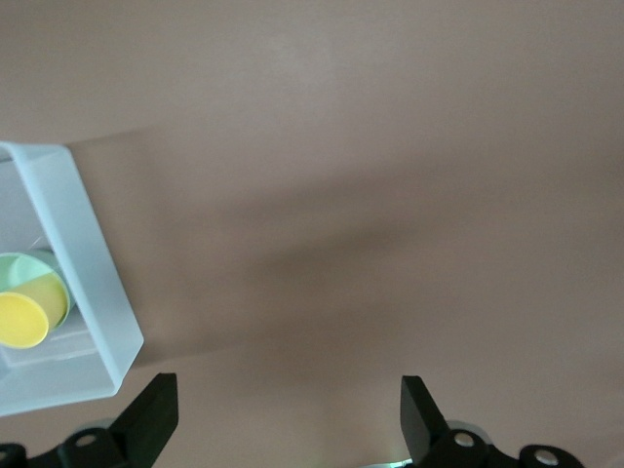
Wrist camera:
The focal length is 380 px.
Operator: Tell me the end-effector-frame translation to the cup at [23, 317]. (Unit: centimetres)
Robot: Left 34.1 cm / down 5.8 cm / forward 28.2 cm
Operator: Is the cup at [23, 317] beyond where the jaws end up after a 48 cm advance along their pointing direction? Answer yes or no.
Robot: No
